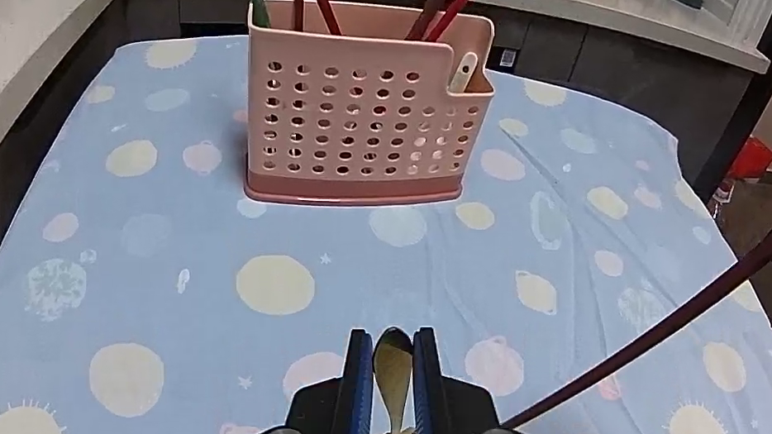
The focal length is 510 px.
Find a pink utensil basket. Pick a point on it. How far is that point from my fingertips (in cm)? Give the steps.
Where the fingertips would meet: pixel (390, 343), depth ≈ 13.1 cm
Pink utensil basket: pixel (355, 116), depth ≈ 35.5 cm
Ahead = object depth - fingertip depth = 35.5 - 13.1 = 22.4 cm
Right of the fingertips ≈ -2.5 cm
Down from the fingertips ≈ -10.1 cm
Total distance = √(ahead² + right² + down²) = √(22.4² + (-2.5)² + (-10.1)²) = 24.7 cm
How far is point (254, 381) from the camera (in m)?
0.283
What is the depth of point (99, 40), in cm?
58.1
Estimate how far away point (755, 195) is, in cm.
200.3
